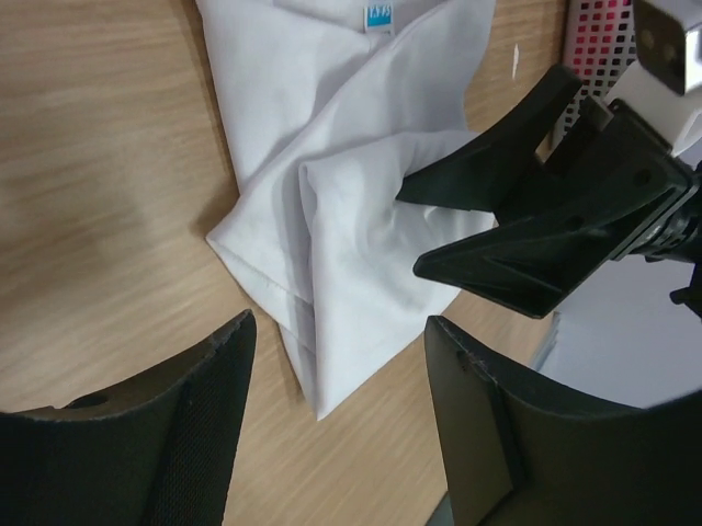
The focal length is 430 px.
**Question:** How far is the spot at [370, 465] from where the picture was taken? Tell me briefly.
**Answer:** The depth is 0.371 m.

**Question:** If I'm looking through this camera, how far away is the spot at [474, 22]? Tell me briefly.
**Answer:** Around 0.279 m.

**Question:** How far back from the lens is the spot at [510, 183]? Tell me briefly.
**Answer:** Around 0.279 m.

**Question:** Guess how far the spot at [25, 241] is from the lens. Tell me briefly.
**Answer:** 0.136 m.

**Question:** I want the one farther from the camera, the spot at [38, 259] or the spot at [351, 259]. Tell me briefly.
**Answer:** The spot at [351, 259], by depth.

